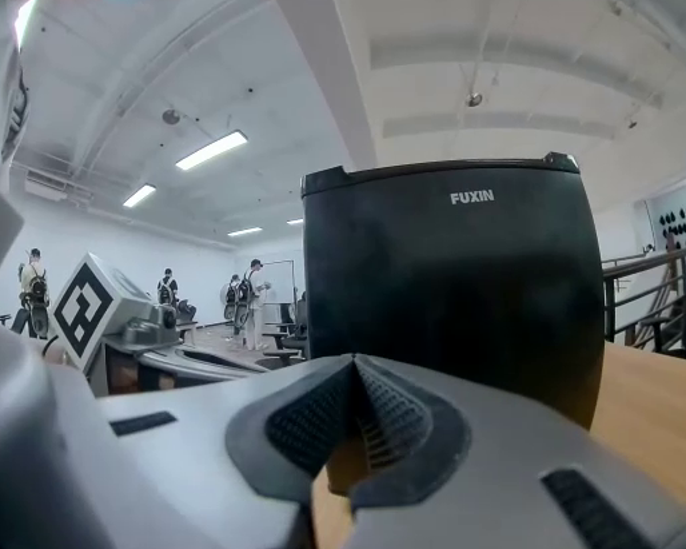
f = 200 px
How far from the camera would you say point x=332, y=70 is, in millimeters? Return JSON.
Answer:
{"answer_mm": 763}
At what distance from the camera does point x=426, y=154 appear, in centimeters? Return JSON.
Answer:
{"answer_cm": 379.5}
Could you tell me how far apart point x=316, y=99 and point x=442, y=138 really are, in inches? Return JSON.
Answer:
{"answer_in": 99.8}
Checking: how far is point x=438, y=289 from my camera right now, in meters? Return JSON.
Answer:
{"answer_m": 0.204}
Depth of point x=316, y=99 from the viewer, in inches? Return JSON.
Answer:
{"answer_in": 97.2}
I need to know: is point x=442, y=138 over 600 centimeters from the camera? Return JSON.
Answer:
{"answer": false}
